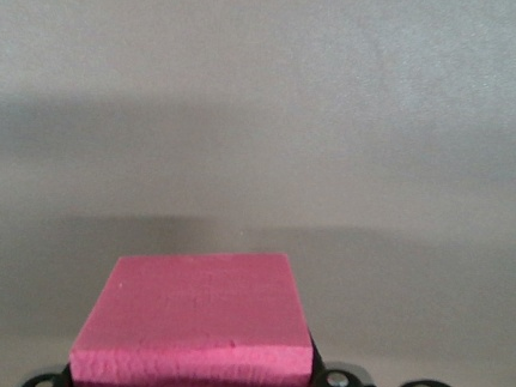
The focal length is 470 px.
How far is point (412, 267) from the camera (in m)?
0.244
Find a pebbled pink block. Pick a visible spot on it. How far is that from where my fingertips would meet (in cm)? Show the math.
Where the fingertips would meet: pixel (202, 333), depth ≈ 16.4 cm
Pebbled pink block: pixel (190, 355), depth ≈ 10.7 cm
Ahead = object depth − fingertip depth = 10.7 − 16.4 = -5.7 cm
Right of the fingertips ≈ 0.1 cm
Down from the fingertips ≈ -1.5 cm
Straight-line distance = √(ahead² + right² + down²) = √((-5.7)² + 0.1² + (-1.5)²) = 5.9 cm
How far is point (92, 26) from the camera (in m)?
0.229
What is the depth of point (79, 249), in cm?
24.8
